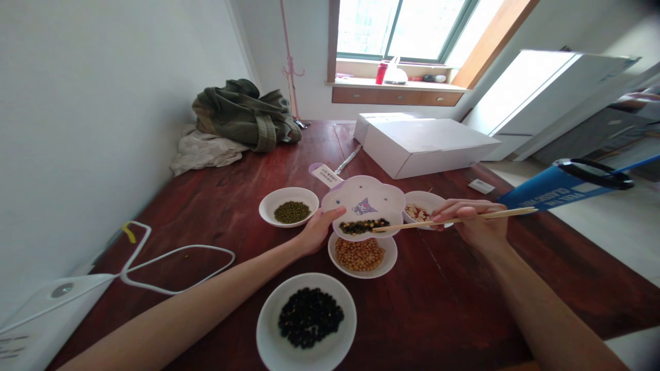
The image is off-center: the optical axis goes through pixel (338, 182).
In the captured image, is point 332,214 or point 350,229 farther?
point 350,229

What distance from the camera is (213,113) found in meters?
0.498

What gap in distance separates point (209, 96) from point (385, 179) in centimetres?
61.5

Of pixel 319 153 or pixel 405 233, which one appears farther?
pixel 319 153

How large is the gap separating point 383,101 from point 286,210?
1934 millimetres

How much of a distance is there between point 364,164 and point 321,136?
0.277 m

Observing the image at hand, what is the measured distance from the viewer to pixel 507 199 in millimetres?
444

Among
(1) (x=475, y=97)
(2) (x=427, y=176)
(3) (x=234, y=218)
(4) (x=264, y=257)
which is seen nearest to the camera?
(4) (x=264, y=257)

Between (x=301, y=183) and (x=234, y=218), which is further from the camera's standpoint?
(x=301, y=183)

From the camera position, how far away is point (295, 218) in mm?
357

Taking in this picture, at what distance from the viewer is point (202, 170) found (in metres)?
0.473

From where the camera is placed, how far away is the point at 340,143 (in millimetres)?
654

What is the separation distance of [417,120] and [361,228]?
1.857 ft

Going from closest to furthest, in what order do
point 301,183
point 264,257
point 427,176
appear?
point 264,257 → point 301,183 → point 427,176

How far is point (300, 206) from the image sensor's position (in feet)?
1.257

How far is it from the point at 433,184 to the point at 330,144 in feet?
1.339

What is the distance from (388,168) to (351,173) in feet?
0.378

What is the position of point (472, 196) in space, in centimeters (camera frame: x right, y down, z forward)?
(38.9, 5.2, 47.3)

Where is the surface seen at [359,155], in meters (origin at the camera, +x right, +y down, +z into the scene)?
(0.078, -0.129, 0.590)

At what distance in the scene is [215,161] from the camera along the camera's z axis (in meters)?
0.482

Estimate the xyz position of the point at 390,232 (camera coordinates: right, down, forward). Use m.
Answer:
(0.090, 0.114, 0.284)

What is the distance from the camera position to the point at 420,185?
49.2cm

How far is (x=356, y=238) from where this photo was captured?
0.281 meters
